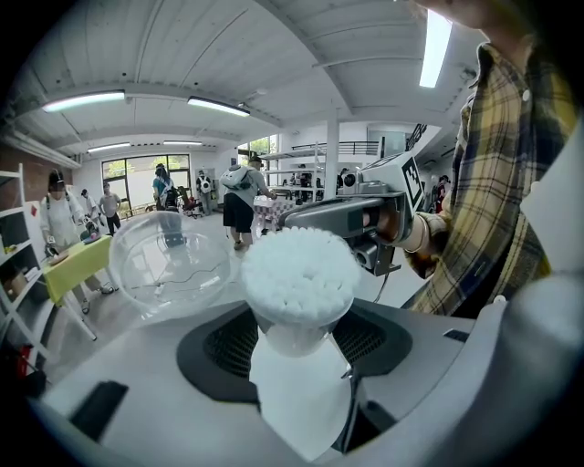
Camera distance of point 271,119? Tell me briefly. In this image, the depth of point 271,119 is roughly 2.98 m.
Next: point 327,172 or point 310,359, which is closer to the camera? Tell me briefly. Of the two, point 327,172 and point 310,359, the one nearest the camera is point 310,359.
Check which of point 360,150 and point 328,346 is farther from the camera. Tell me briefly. Seen from the camera, of point 360,150 and point 328,346 the further one is point 360,150.
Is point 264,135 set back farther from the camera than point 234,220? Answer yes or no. yes
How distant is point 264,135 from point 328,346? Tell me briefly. The direct distance between point 328,346 and point 264,135 works out to 5.17 m.
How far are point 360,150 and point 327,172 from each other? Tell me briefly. The direct distance between point 360,150 and point 327,172 works out to 6.60 m.
